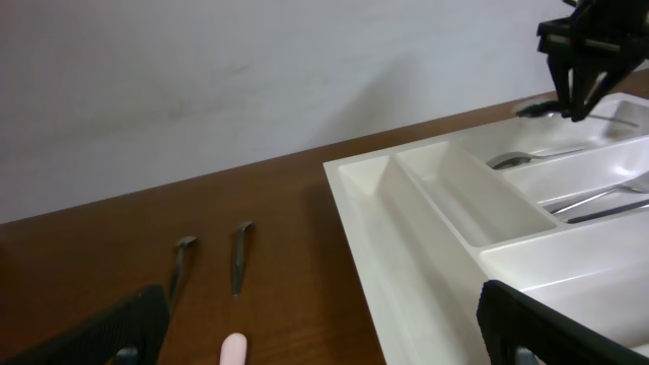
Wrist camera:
[INFO] estimated depth of the spot at 306,62: 56 cm
[INFO] proximity winner the spot at 210,162 vs the spot at 459,193: the spot at 459,193
[INFO] the spot at 135,28 depth from viewpoint: 50 cm
[INFO] dist the spot at 306,62 to the spot at 135,28: 27 cm
[INFO] Euclidean distance the spot at 184,141 to the spot at 75,43: 21 cm
[INFO] depth at the spot at 75,43: 49 cm
[INFO] the spot at 184,141 depth from viewpoint: 58 cm
[INFO] the spot at 99,95 depth: 53 cm
